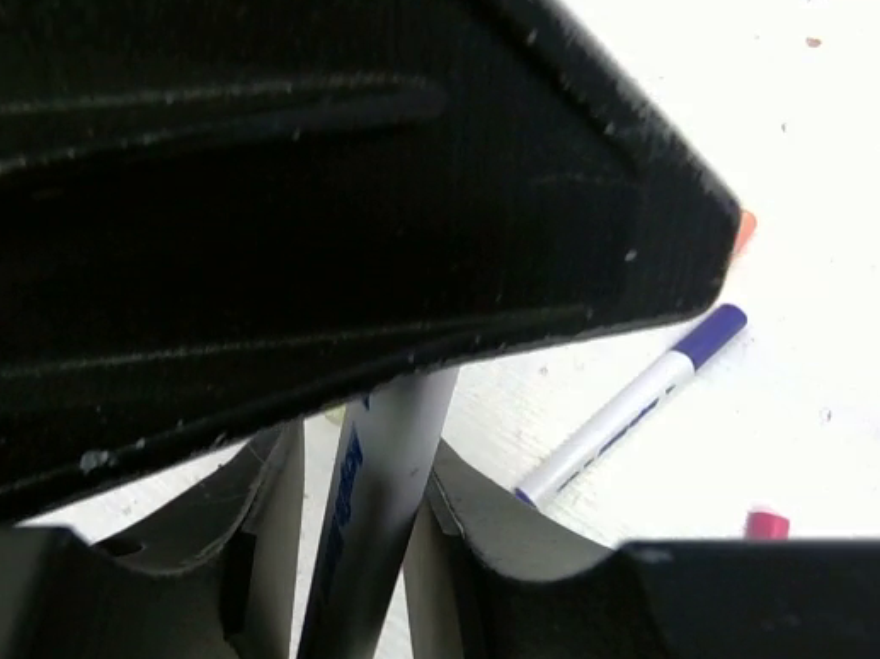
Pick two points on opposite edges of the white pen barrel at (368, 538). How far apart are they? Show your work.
Actual size ≈ 1.4 cm
Endpoints: (324, 526), (406, 549)
Size in the image = √((406 − 324)² + (549 − 526)²) = 85 px
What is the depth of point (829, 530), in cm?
25.0
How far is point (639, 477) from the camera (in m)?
0.268
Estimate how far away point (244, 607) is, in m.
0.070
